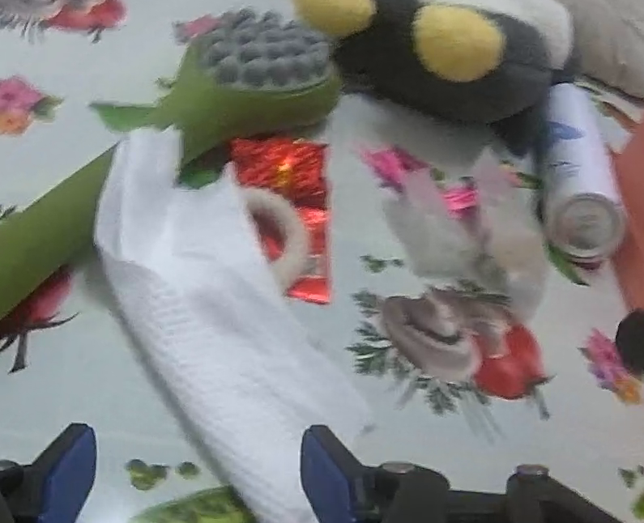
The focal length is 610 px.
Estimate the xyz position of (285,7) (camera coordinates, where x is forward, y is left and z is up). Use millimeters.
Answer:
(503, 25, 224)

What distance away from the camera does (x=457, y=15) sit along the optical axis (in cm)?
36.2

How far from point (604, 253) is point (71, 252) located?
1.182ft

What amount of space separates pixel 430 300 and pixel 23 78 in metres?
0.277

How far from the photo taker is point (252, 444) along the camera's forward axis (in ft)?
0.703

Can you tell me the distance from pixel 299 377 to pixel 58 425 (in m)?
0.096

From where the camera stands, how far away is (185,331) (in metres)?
0.230

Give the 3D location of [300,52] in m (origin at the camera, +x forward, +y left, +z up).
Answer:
(0.372, 0.010, 0.133)

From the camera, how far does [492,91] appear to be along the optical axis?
1.332 ft

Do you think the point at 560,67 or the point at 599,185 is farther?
the point at 560,67

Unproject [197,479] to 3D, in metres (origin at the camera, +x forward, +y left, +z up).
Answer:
(0.208, 0.044, -0.080)

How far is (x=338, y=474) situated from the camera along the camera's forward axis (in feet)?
0.363

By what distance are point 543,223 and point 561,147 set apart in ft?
0.220

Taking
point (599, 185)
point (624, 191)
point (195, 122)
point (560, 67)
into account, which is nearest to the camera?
point (195, 122)

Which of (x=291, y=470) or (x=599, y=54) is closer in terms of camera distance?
(x=291, y=470)

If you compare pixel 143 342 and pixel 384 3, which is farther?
pixel 384 3

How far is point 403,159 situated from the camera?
415 mm

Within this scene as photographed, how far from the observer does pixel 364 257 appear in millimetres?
332

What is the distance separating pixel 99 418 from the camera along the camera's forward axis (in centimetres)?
21.1

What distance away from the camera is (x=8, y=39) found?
0.352m

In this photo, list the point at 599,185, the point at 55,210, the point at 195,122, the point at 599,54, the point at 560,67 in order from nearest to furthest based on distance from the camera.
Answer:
the point at 55,210, the point at 195,122, the point at 599,185, the point at 560,67, the point at 599,54

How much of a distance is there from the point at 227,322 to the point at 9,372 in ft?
0.291

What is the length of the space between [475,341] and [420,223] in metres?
0.075
